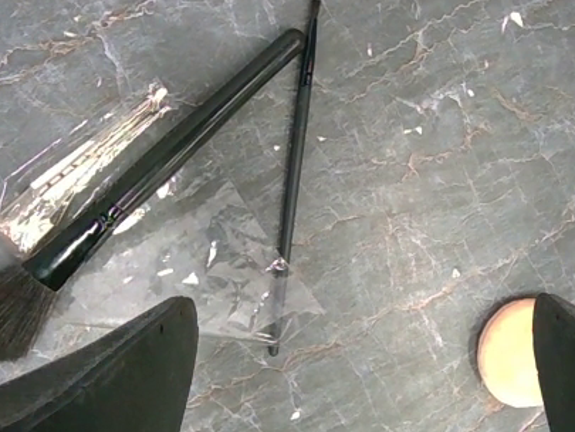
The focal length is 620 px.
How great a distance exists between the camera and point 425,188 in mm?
295

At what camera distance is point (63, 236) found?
271mm

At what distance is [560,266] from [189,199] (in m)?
0.192

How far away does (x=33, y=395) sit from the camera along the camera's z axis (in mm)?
92

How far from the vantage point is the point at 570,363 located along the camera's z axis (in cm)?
11.4

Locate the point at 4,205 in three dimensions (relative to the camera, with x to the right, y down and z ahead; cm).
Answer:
(-11.7, -0.4, 27.5)

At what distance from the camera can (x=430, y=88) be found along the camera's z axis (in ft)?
0.944

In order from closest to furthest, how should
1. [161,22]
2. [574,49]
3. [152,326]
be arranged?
[152,326], [161,22], [574,49]

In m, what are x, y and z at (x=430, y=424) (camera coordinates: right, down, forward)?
(0.076, 0.110, 0.314)

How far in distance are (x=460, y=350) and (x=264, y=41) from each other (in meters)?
0.180

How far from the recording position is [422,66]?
0.937 ft

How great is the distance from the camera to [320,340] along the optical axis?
0.986 ft

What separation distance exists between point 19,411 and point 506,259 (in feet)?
0.869

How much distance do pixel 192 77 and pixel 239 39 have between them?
26 mm

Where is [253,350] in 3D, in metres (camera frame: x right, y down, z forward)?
(-0.015, 0.064, 0.297)

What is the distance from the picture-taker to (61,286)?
27.8 centimetres

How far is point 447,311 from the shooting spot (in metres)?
0.306

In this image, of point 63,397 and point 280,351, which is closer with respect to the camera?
point 63,397

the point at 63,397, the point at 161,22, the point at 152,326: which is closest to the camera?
the point at 63,397

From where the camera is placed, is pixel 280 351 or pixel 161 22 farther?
pixel 280 351

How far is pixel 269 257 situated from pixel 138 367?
176mm

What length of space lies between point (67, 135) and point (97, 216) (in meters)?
0.036

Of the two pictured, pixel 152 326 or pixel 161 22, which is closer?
pixel 152 326
